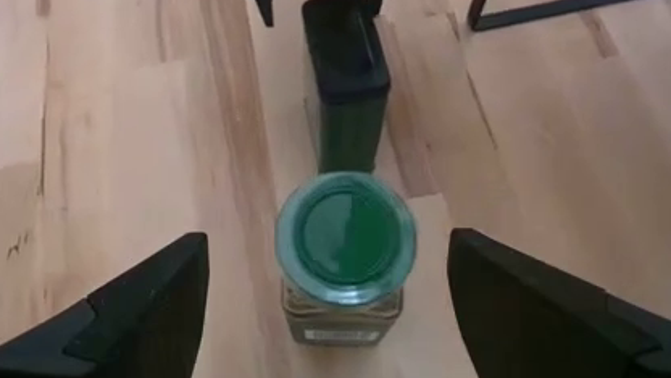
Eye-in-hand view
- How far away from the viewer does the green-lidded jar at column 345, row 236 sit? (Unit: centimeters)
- Estimated at 16.9 centimeters.
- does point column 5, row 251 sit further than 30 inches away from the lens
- no
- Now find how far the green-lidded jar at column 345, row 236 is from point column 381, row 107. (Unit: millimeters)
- I'd say 85 millimeters.
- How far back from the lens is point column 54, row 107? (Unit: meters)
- Point column 54, row 107 sits about 0.309 meters away.
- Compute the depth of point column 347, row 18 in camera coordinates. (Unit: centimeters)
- It's 23.7 centimeters away.
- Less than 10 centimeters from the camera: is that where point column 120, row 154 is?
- no
